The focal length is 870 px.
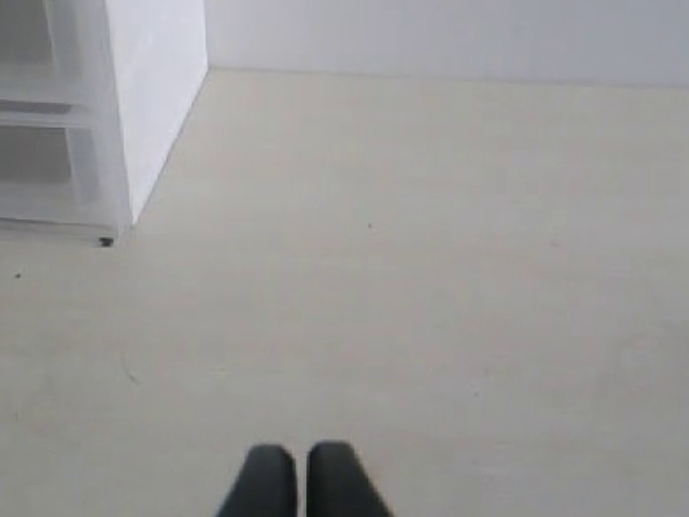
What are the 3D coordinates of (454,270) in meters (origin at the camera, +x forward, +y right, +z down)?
(0.470, 0.059, 0.006)

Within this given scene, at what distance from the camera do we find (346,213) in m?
0.51

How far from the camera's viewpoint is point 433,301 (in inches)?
17.56

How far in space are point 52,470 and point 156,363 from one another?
0.236 feet

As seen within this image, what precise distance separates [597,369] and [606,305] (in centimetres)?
5.2

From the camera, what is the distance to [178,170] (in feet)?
1.80

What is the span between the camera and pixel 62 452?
1.152ft

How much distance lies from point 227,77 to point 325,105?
0.09m

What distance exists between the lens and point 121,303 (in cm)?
43.4

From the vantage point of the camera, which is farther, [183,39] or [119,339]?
[183,39]

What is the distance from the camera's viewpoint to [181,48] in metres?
0.58

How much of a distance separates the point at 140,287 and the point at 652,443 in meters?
0.25

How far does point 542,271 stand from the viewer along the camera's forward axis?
472mm

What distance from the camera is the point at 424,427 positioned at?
0.37m

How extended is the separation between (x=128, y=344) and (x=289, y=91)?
0.30 meters

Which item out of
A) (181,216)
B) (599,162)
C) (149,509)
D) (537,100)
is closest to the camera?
(149,509)

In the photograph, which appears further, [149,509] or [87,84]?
[87,84]

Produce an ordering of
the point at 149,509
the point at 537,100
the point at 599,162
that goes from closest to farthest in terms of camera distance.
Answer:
the point at 149,509
the point at 599,162
the point at 537,100

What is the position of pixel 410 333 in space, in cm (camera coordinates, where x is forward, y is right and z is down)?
(42.4, 3.2, 3.7)

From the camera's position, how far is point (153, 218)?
500 mm

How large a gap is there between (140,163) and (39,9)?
0.345 feet

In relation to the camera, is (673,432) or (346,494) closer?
(346,494)

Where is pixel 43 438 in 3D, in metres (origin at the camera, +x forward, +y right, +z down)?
(0.357, -0.125, 0.074)
